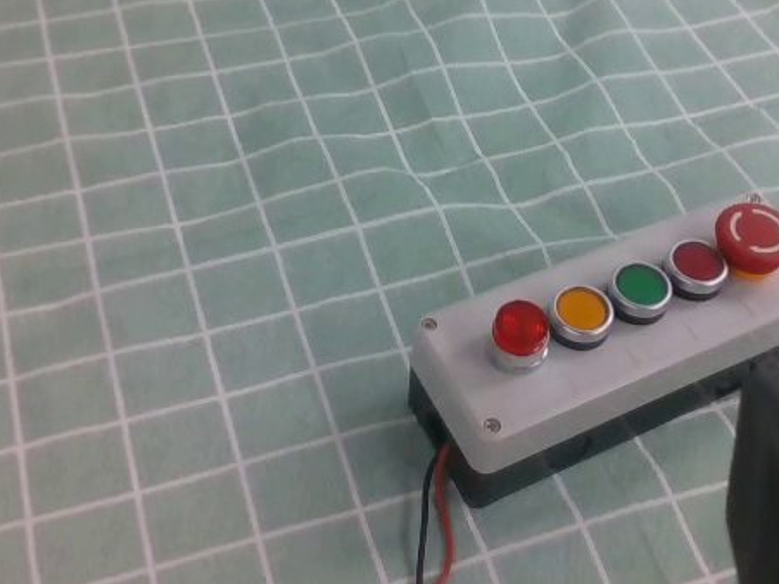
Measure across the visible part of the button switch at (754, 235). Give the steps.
True size ~ 3.8 cm
Opposite edges: (734, 204), (776, 268)
Size in the image = sqrt((776 - 734)**2 + (268 - 204)**2) = 77 px
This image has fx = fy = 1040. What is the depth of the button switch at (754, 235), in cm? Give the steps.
Depth = focal length * true size / size in the image = 1040 * 3.8 / 77 = 51.3 cm
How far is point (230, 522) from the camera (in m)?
0.478
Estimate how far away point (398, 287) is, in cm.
56.5
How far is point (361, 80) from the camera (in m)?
0.673
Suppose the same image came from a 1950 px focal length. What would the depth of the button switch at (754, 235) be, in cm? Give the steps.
Depth = focal length * true size / size in the image = 1950 * 3.8 / 77 = 96.2 cm
